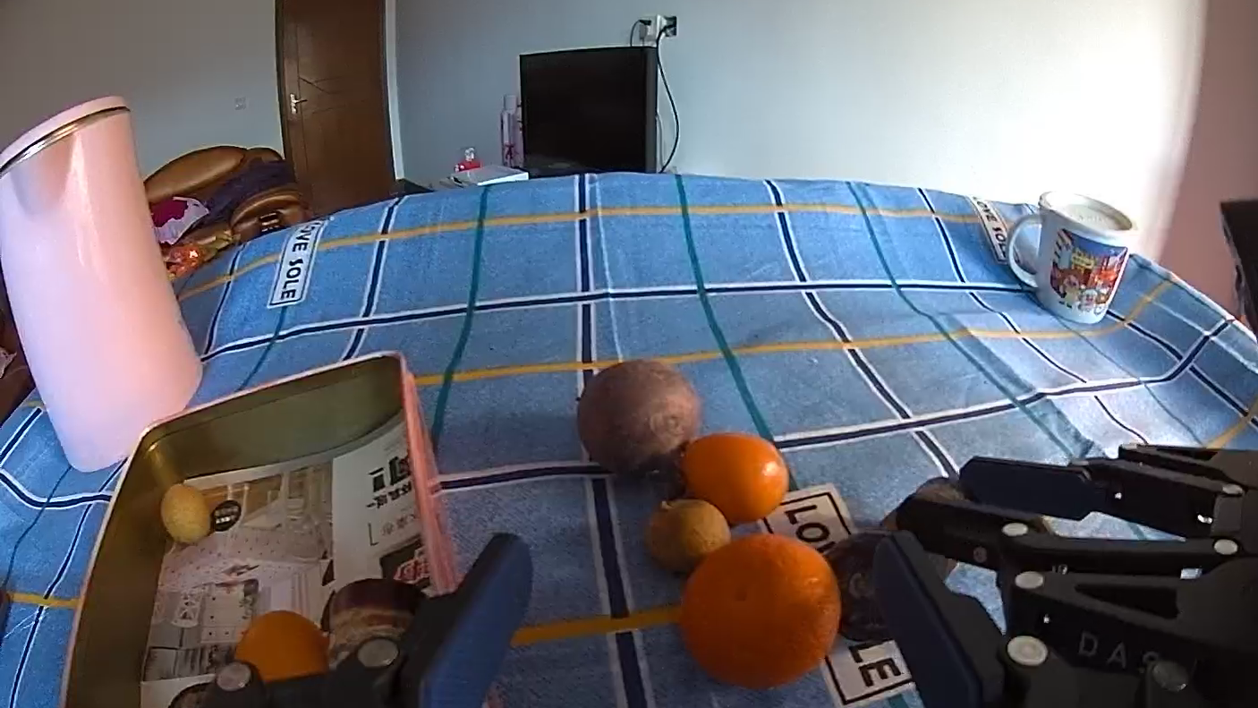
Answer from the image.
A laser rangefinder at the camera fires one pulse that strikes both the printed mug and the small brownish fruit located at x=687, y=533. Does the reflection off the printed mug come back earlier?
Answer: no
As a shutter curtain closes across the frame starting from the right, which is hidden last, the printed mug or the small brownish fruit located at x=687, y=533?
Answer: the small brownish fruit
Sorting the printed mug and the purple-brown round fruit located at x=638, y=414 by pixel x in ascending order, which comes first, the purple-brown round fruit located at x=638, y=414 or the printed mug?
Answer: the purple-brown round fruit
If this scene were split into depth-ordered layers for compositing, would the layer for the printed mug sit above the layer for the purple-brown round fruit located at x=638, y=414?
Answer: no
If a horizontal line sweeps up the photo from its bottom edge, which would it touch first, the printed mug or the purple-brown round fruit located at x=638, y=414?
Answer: the purple-brown round fruit
